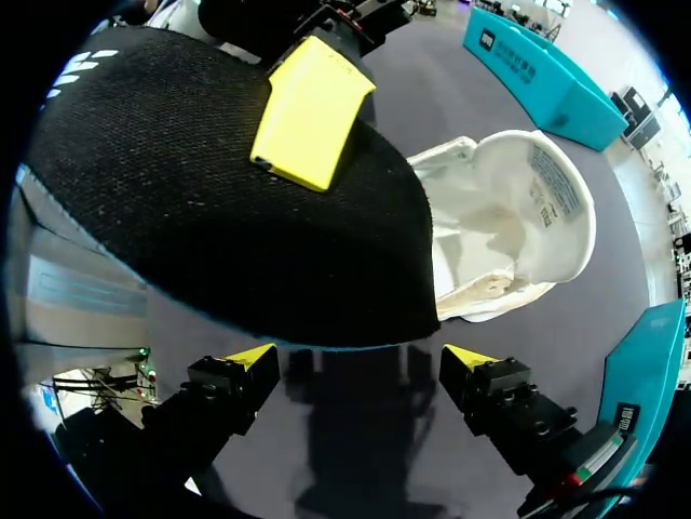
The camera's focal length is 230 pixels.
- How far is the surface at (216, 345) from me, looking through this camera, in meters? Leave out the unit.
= 0.190
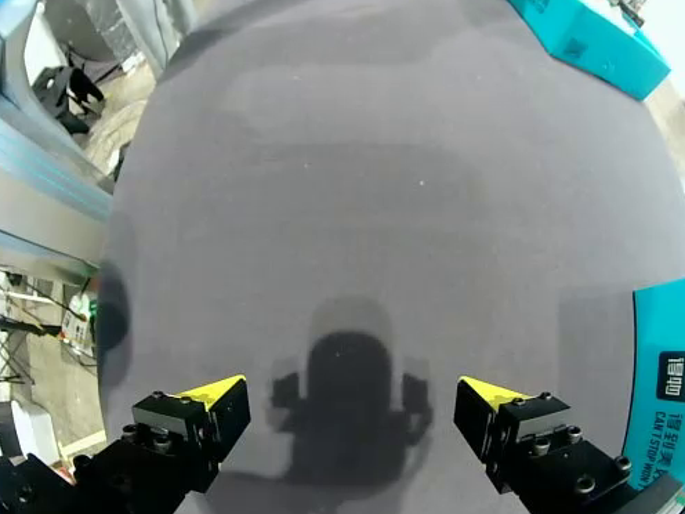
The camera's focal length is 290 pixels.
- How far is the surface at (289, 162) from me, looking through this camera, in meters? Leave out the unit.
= 0.271
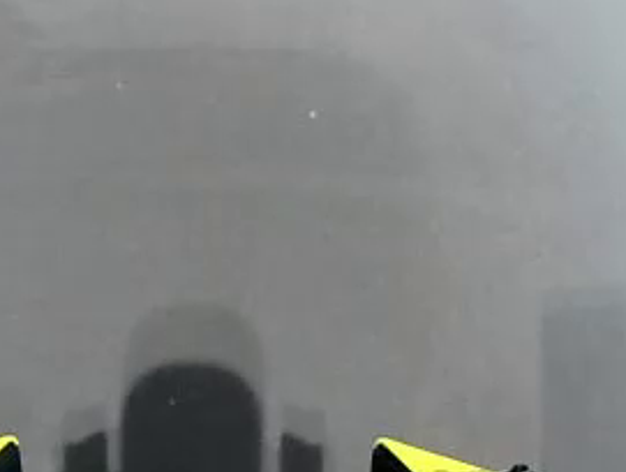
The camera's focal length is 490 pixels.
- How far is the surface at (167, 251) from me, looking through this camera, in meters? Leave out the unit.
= 0.233
